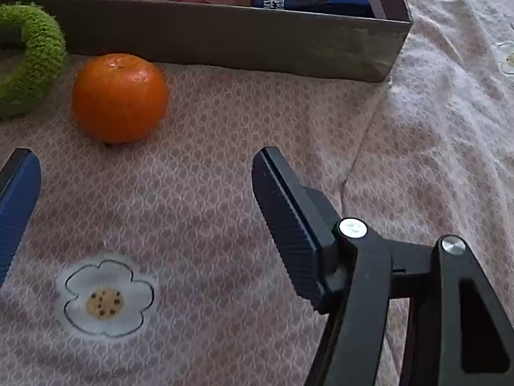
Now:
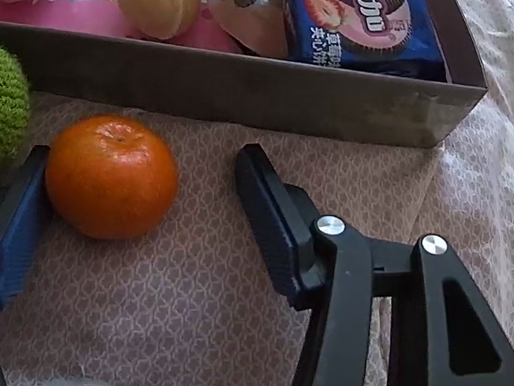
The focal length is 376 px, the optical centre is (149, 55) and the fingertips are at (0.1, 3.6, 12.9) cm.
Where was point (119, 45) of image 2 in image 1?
[126, 4]
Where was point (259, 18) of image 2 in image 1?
out of view
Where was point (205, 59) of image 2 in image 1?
[185, 10]
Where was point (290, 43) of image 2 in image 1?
[250, 0]
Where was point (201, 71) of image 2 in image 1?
[185, 23]
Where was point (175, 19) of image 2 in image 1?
out of view
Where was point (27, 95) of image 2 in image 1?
[63, 39]
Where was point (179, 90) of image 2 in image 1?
[170, 38]
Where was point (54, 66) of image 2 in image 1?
[78, 30]
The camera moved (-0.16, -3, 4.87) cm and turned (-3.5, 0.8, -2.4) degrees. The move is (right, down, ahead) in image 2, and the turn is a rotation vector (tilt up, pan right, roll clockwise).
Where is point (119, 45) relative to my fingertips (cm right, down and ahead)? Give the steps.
In image 1: (126, 4)
Lens distortion: small
Corrected for the turn = (126, 4) rotated by (3.5, -0.8, 2.4) degrees = (123, -21)
Shift in y = -21 − 45 = -66 px
Pixels from centre = -21 − 55 = -76 px
Depth = (focal length × move down − pixels from centre × move ahead) ÷ shift = (376 × (-3) − (-76) × 4.87) ÷ (-66) = (-1128 − (-370.12)) ÷ (-66) = -757.88 ÷ (-66) = 11.5 cm
Right of the camera = (x − centre x) × depth ÷ focal length = (119 − 149) × 11.5 ÷ 376 = -0.9 cm
Down from the camera = (y − centre y) × depth ÷ focal length = (45 − 55) × 11.5 ÷ 376 = -0.3 cm
From the fingertips = (right, down, depth) − fingertips = (-0.9, -0.3, 11.5) − (0.1, 3.6, 12.9) = (-1.0, -3.9, -1.4) cm
Between the fingers? no
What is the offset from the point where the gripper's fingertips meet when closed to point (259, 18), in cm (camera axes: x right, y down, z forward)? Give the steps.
In image 1: out of view, so can't triangulate
Estimated depth ≈ 12.9 cm
Right of the camera = (x − centre x) × depth ÷ focal length = (259 − 149) × 12.9 ÷ 376 = 3.8 cm
Down from the camera = (y − centre y) × depth ÷ focal length = (18 − 55) × 12.9 ÷ 376 = -1.3 cm
From the fingertips = (right, down, depth) − fingertips = (3.8, -1.3, 12.9) − (0.1, 3.6, 12.9) = (3.7, -4.9, 0.0) cm
Between the fingers? no
